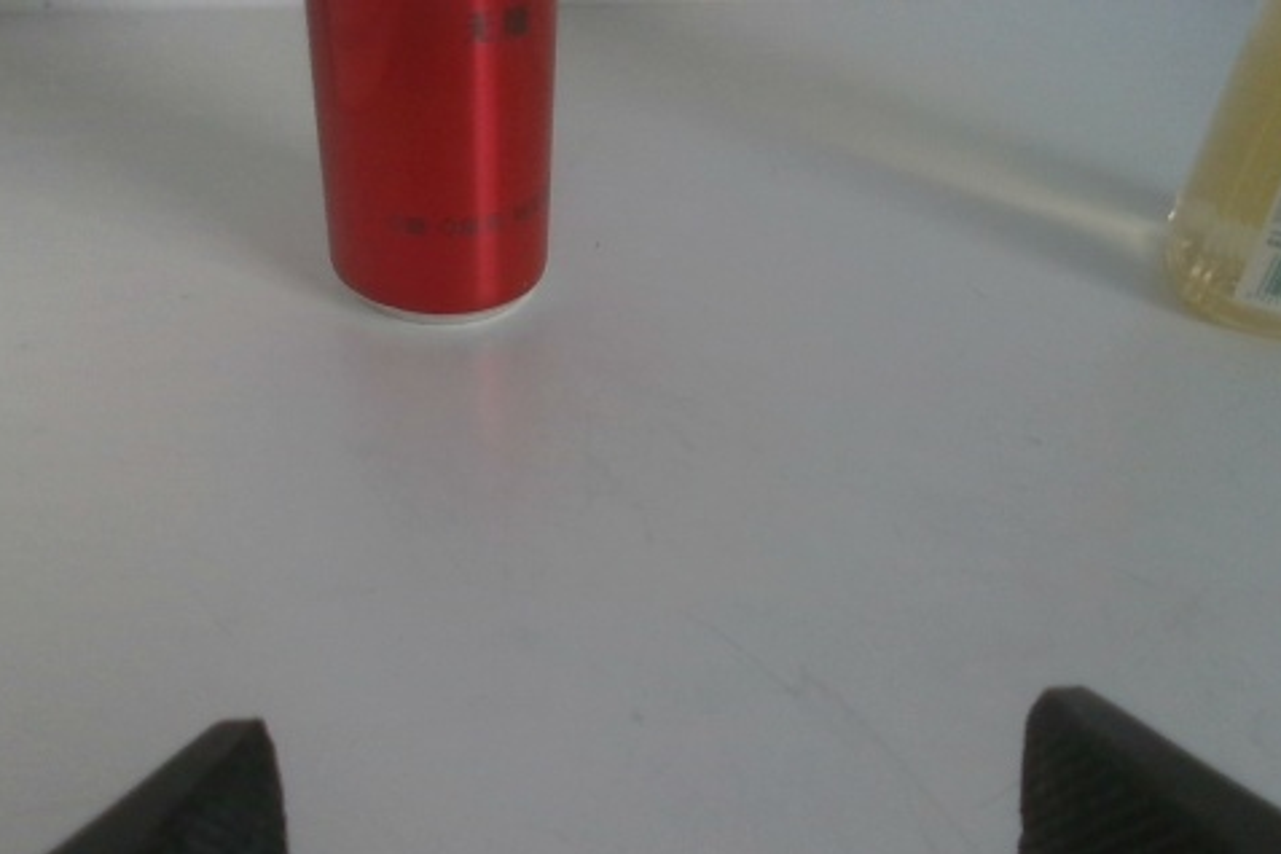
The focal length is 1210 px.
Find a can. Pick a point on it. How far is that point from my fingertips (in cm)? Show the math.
Where the fingertips would meet: pixel (657, 802), depth ~ 11.9 cm
Can: pixel (433, 149), depth ~ 28.9 cm
Ahead = object depth - fingertip depth = 28.9 - 11.9 = 17.0 cm
Right of the fingertips ~ -4.7 cm
Down from the fingertips ~ -11.1 cm
Distance = sqrt(ahead**2 + right**2 + down**2) = sqrt(17.0**2 + (-4.7)**2 + (-11.1)**2) = 20.8 cm
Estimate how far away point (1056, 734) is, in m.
0.11
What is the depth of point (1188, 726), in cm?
23.4
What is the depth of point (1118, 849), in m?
0.10
